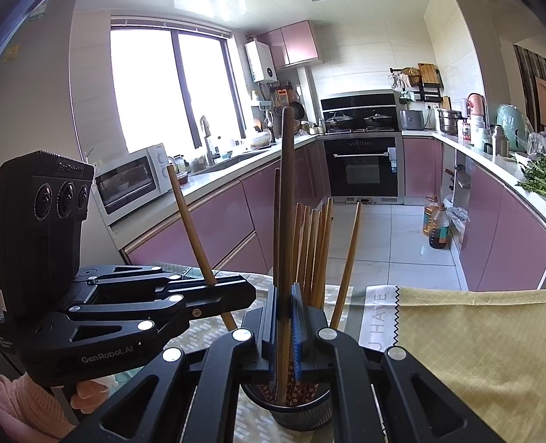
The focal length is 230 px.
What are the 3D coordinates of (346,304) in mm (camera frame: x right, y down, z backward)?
(110, 124, -307)

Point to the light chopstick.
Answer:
[189,222]

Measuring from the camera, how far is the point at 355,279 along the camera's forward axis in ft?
4.461

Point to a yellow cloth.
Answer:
(481, 342)

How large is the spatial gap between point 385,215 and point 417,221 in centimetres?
34.1

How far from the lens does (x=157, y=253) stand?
0.740 meters

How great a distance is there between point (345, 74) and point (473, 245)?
2336 mm

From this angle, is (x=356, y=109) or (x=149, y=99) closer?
(x=149, y=99)

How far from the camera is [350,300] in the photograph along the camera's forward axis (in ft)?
1.023

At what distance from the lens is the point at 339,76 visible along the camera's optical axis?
2238mm

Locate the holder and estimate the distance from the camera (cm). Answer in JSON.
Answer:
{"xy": [298, 411], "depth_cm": 11.3}

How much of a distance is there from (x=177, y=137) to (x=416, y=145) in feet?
7.036

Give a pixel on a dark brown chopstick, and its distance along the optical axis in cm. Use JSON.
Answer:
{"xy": [286, 203], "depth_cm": 10.0}

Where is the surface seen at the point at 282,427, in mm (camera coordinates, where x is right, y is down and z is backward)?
(7, 216, -162)

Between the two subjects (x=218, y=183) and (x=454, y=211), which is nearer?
(x=218, y=183)

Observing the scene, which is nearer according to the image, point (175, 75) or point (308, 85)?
point (175, 75)

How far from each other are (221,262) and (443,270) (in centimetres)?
140.8

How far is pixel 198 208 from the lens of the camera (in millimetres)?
930

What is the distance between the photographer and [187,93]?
1592 mm

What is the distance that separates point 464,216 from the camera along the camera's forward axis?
1122 mm

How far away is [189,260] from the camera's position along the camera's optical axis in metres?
0.877
